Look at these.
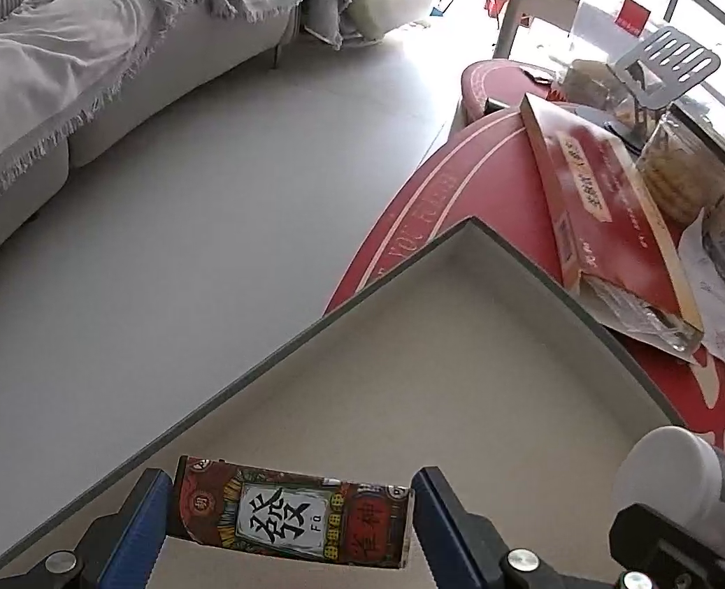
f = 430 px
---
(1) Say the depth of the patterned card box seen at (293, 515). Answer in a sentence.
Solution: The depth is 10.1 centimetres.
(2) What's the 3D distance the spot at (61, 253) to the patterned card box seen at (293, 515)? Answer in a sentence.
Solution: The distance is about 88.4 centimetres.
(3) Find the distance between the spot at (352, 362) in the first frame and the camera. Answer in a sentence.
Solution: The camera is 19.6 centimetres from the spot at (352, 362) in the first frame.
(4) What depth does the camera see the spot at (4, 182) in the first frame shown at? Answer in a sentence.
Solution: I'd say 47.6 centimetres.
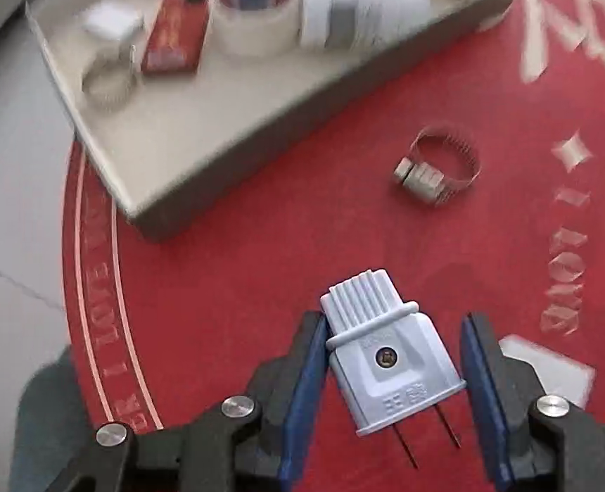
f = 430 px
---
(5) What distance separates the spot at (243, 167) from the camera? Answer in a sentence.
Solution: I'd estimate 20.2 centimetres.
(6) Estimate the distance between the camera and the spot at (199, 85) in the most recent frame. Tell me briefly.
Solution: Close to 22.9 centimetres.
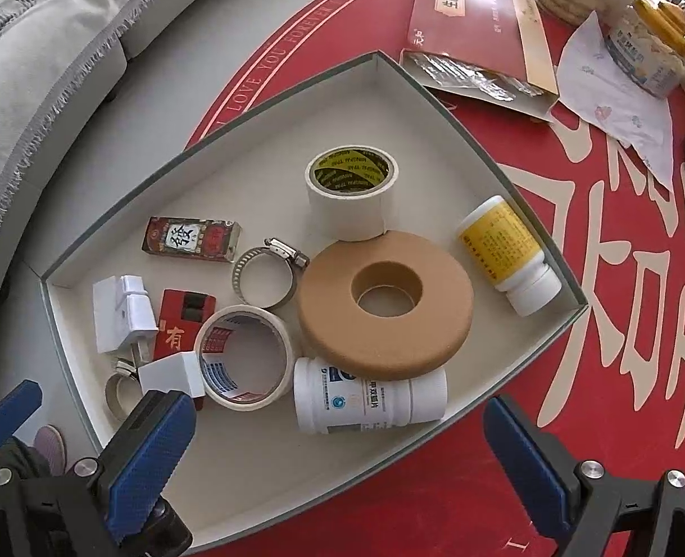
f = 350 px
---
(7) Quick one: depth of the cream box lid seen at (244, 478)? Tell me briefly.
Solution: 17.5 centimetres.
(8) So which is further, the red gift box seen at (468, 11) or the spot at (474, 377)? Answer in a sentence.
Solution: The red gift box seen at (468, 11) sits farther back.
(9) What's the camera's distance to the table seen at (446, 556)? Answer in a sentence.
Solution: I'd estimate 16.0 centimetres.
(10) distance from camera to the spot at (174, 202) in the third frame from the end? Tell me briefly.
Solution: Maybe 86.8 centimetres.
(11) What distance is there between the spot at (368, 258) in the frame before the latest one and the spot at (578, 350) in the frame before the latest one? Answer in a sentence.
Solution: That's roughly 11.6 centimetres.
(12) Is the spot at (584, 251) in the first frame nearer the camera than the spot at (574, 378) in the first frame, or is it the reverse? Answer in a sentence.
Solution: I'd say the spot at (574, 378) in the first frame.
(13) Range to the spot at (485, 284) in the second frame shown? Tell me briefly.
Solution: Estimated at 19.3 centimetres.
